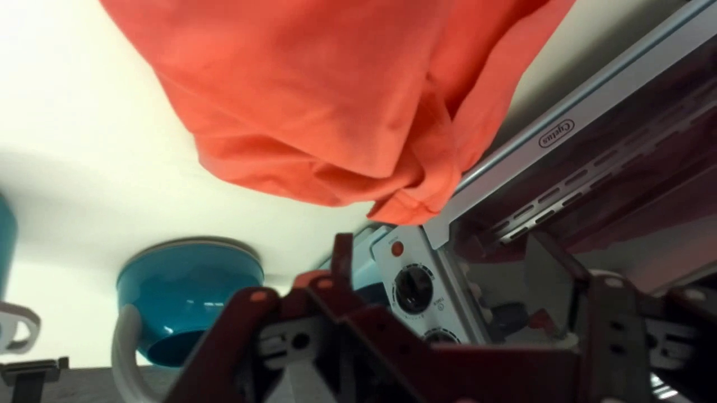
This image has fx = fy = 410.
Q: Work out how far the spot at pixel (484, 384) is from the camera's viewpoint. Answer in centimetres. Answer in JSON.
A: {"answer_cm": 8.3}
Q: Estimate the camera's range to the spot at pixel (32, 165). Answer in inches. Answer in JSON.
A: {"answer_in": 9.6}
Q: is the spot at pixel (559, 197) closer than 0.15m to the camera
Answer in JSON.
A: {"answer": false}
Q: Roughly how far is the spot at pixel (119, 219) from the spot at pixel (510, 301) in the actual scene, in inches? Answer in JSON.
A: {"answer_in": 11.8}
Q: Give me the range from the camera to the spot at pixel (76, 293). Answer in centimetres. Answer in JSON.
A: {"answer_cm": 35.9}
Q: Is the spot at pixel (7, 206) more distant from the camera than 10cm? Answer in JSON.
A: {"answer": true}
